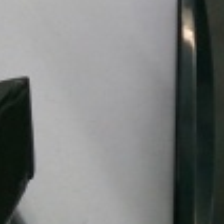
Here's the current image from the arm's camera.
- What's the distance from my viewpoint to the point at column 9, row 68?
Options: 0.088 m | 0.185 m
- 0.185 m
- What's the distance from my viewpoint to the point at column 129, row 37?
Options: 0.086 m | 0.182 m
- 0.182 m
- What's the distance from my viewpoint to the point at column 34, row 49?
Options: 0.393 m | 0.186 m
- 0.186 m
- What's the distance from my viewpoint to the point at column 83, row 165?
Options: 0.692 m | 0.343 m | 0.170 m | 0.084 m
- 0.170 m
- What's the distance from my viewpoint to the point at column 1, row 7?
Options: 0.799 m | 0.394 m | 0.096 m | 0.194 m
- 0.194 m
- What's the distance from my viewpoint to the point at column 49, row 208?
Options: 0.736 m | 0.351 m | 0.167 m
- 0.167 m
